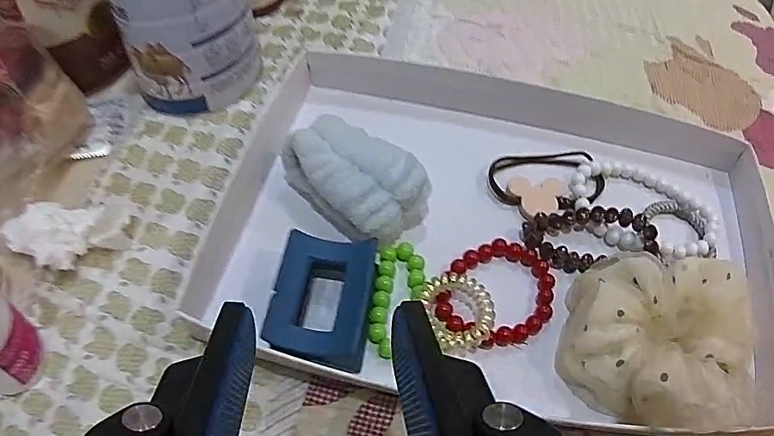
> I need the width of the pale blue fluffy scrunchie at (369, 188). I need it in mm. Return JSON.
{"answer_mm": 53}
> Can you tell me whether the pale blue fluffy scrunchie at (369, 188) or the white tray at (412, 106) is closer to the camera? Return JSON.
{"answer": "pale blue fluffy scrunchie"}
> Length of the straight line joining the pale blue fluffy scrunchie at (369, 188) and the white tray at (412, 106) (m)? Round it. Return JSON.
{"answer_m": 0.11}
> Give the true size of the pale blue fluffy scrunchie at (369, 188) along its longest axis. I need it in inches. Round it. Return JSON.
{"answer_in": 4}
